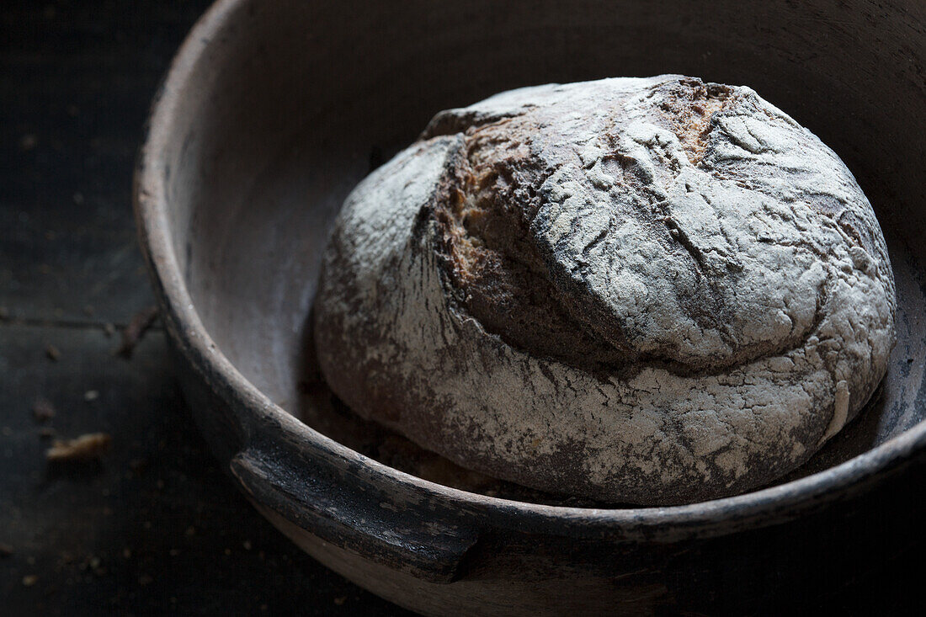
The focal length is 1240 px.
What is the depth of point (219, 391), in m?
0.425
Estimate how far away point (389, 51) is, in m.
0.574
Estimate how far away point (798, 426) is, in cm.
42.7
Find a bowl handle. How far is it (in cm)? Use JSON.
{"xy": [358, 512], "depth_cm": 40.2}
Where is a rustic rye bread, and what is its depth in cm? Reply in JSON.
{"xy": [610, 293], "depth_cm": 41.8}
